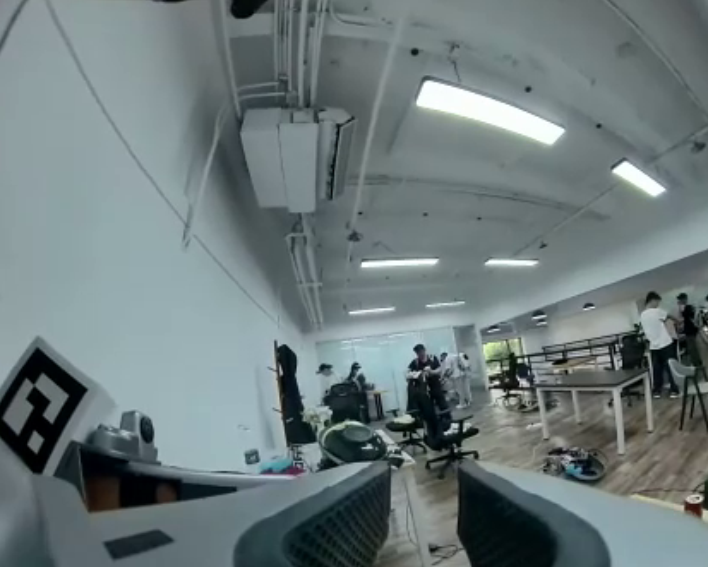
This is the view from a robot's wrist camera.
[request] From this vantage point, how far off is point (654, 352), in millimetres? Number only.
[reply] 2150
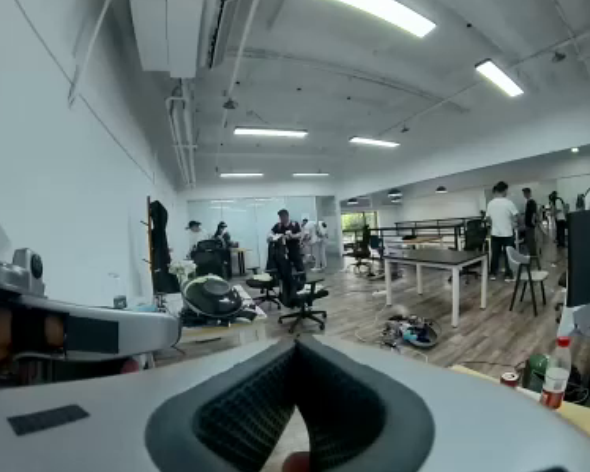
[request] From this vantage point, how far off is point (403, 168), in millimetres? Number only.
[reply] 5544
